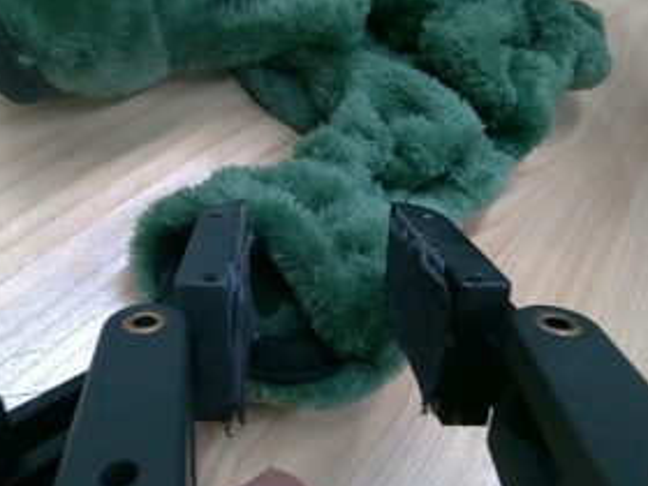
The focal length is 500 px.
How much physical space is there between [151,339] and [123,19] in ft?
0.326

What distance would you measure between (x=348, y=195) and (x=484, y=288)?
2.44 inches

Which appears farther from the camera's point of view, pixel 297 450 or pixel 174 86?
pixel 174 86

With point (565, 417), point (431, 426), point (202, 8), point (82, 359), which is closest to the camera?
point (565, 417)

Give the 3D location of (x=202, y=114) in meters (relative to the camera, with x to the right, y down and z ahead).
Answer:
(-0.038, -0.040, 0.154)

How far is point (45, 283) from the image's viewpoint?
0.107m

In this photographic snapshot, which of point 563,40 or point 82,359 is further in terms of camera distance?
point 563,40

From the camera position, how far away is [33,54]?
11.5 cm

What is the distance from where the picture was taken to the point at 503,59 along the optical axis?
0.614ft

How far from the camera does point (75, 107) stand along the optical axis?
0.443 ft

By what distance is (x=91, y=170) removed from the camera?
127mm

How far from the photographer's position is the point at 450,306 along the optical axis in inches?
2.97

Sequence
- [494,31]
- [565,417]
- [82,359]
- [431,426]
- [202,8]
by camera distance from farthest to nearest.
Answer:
[494,31] → [202,8] → [431,426] → [82,359] → [565,417]

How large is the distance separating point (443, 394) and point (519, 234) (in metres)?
0.120

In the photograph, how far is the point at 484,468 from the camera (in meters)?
0.130

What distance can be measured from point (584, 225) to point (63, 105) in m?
0.190

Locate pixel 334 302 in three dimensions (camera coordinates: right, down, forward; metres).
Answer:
(0.002, 0.012, 0.103)

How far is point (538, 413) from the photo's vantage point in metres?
0.063

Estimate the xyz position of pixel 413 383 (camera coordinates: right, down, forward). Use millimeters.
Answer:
(22, 36, 132)

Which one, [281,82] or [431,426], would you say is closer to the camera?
[431,426]

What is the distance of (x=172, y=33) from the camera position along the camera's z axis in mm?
149

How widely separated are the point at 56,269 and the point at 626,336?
178 millimetres

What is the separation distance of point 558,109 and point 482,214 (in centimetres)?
10.0
